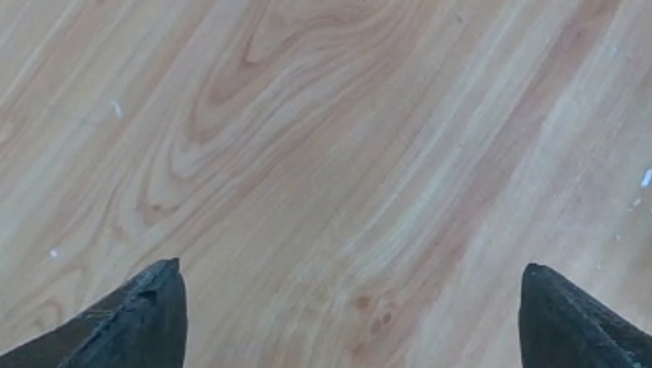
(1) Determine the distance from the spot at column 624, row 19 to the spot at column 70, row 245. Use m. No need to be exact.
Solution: 0.25 m
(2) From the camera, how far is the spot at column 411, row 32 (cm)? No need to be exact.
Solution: 33 cm
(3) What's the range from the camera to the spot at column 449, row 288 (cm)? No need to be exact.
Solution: 32 cm
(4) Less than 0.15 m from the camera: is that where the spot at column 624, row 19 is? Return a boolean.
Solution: false
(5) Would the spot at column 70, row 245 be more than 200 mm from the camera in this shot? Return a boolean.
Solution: true
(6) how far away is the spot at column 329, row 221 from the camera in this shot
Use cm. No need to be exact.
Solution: 33 cm
